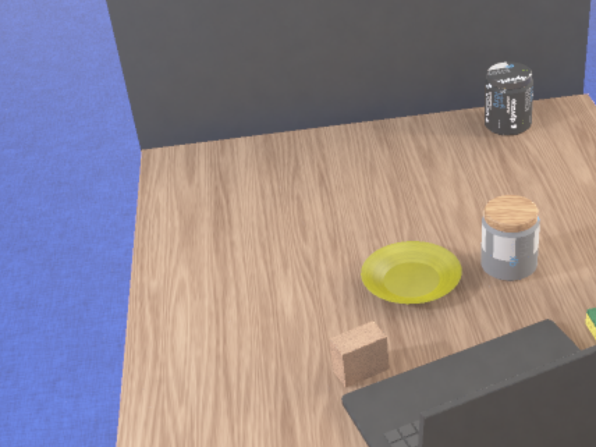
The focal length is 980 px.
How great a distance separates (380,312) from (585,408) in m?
0.372

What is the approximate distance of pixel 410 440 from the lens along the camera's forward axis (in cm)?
113.1

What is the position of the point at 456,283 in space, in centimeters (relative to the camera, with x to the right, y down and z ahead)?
(21.9, 8.3, 134.4)

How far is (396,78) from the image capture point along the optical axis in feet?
5.853

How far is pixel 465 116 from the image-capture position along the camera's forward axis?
1749 mm

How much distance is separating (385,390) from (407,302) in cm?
16.0

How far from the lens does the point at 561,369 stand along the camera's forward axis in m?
0.959

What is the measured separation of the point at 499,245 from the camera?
132.9 centimetres

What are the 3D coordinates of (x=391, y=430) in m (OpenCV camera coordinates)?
(0.111, 0.245, 1.146)

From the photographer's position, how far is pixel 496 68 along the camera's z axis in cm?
166.0

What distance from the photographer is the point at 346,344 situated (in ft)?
3.971

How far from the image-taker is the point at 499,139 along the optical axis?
5.489 feet

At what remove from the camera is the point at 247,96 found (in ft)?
5.844

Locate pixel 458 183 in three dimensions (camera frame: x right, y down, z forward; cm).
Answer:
(26.1, -6.5, 157.8)

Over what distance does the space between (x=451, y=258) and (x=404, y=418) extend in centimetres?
31.0

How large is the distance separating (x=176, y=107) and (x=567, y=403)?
3.292 ft
